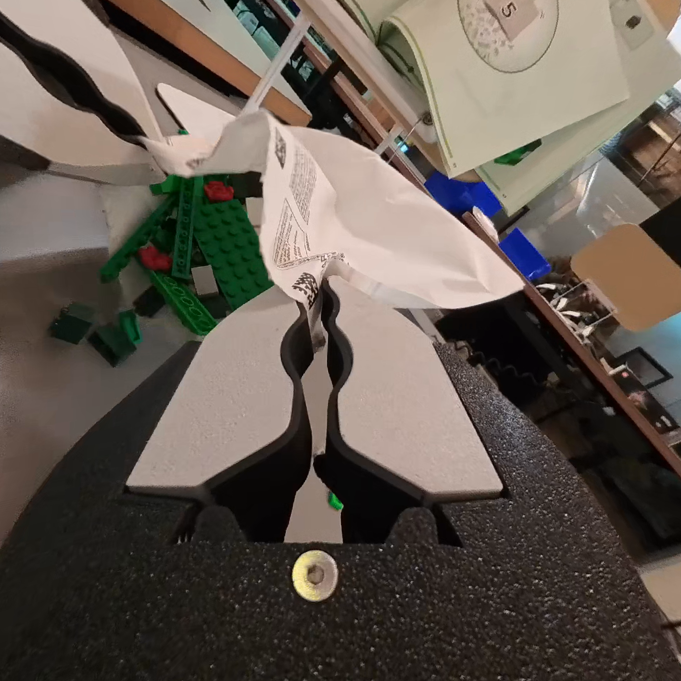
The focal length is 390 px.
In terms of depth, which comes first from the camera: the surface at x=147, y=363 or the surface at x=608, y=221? The surface at x=147, y=363.
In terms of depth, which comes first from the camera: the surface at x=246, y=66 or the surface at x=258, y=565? The surface at x=258, y=565.
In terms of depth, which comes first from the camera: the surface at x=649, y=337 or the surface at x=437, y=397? The surface at x=437, y=397.
